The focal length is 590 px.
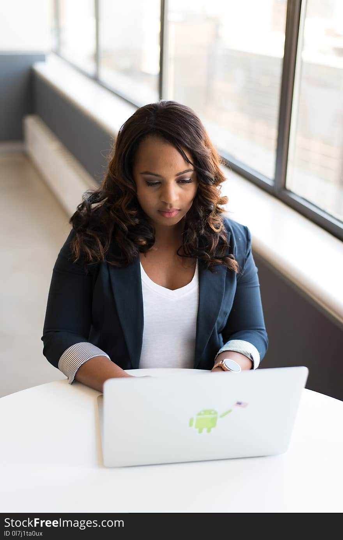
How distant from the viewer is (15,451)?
43.4 inches

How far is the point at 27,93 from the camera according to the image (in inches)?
235

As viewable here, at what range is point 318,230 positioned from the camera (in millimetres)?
2246

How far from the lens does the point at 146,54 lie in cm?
432

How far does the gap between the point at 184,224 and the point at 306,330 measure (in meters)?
0.63

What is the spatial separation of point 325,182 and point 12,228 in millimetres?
2644

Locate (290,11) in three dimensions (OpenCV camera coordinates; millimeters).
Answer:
(461, -1006, 2291)

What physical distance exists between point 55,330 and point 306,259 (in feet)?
3.06

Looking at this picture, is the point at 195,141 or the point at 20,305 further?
the point at 20,305

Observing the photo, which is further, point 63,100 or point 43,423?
point 63,100

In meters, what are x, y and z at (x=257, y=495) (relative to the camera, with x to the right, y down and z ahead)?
(0.15, 0.39, 1.03)

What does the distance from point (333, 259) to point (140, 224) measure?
0.80 meters

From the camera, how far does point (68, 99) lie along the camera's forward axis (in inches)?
184

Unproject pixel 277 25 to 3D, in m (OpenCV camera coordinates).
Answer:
(0.45, -1.04, 2.50)

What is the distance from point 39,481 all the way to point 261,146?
2.12m

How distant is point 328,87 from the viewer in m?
2.20

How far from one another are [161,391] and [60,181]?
406cm

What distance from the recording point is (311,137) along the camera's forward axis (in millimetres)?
2357

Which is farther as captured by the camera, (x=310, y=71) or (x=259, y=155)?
(x=259, y=155)

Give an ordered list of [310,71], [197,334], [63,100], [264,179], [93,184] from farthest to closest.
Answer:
[63,100], [93,184], [264,179], [310,71], [197,334]

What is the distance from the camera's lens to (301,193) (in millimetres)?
2473

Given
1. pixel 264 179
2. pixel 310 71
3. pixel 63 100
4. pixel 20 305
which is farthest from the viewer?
pixel 63 100

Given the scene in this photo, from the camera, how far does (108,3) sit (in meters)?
4.86
